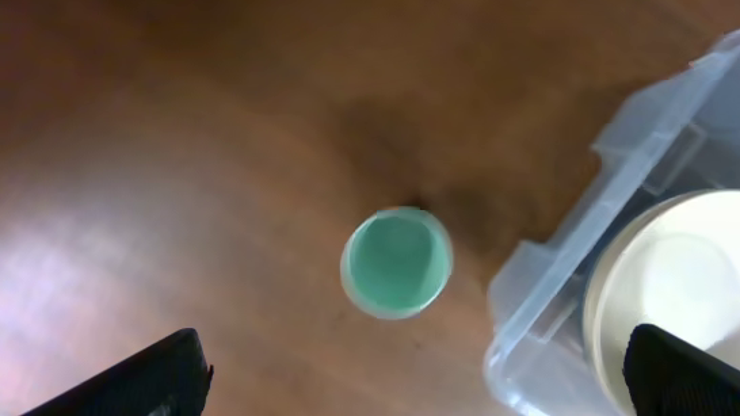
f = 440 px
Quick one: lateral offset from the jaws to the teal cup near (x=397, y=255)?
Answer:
2.0 cm left.
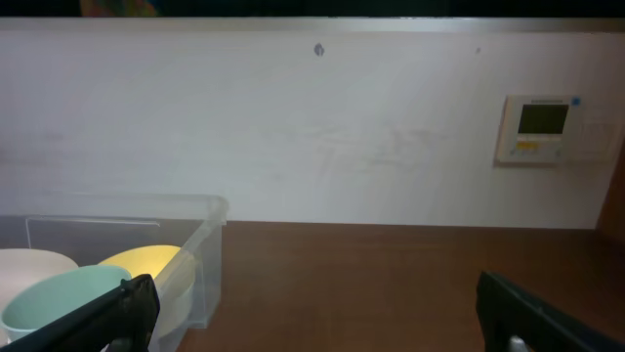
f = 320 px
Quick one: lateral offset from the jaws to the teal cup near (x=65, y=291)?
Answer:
20.0 cm left.
